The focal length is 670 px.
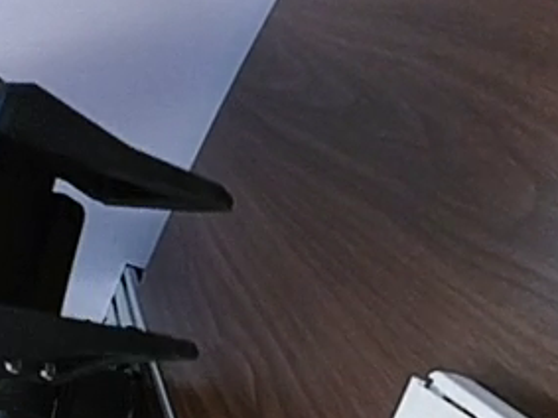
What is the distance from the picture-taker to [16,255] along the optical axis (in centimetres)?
22.5

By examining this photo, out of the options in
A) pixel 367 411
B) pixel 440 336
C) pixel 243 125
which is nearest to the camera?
pixel 440 336

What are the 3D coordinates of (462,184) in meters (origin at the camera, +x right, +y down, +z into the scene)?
(0.084, -0.012, 0.299)

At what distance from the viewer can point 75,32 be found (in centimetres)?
63.0

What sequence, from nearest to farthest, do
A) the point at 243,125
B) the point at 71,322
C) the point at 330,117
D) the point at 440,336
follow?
1. the point at 71,322
2. the point at 440,336
3. the point at 330,117
4. the point at 243,125

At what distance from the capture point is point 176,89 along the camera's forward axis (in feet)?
2.226

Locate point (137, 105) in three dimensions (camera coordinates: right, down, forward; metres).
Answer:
(-0.146, -0.105, 0.673)

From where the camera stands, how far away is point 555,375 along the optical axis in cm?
21.7

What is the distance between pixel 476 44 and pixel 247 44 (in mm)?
392

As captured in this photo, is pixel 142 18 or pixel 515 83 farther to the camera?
pixel 142 18

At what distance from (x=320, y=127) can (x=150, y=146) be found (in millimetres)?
291

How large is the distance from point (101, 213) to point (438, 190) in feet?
1.518

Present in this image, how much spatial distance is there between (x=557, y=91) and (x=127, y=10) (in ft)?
1.584

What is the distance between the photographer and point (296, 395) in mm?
360

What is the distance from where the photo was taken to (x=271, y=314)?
0.417 m

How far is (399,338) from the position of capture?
30.0cm

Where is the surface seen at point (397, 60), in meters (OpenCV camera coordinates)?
(0.069, -0.090, 0.391)

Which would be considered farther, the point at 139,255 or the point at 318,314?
the point at 139,255

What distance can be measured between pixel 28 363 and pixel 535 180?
0.665 feet

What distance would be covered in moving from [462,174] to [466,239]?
0.113ft

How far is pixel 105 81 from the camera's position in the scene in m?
0.656

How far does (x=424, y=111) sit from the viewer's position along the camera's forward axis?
346 millimetres

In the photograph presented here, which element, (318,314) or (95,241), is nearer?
(318,314)
